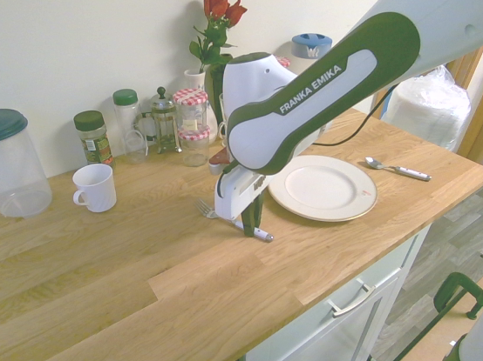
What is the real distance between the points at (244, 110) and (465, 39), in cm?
23.2
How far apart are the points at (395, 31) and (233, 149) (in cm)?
22.3
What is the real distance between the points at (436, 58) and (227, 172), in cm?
31.9
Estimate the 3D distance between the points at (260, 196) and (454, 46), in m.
0.41
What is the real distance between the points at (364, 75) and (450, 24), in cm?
7.8
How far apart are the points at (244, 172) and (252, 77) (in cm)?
15.8
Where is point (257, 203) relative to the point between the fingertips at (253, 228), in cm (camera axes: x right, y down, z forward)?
0.5, -5.5, -4.2
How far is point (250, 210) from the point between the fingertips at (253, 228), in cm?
7.0
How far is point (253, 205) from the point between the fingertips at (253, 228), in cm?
7.6
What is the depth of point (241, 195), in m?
0.59
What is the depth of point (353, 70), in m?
0.33
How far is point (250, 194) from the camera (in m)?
0.62
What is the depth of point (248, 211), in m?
0.66
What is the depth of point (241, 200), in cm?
59.1
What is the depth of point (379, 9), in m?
0.32
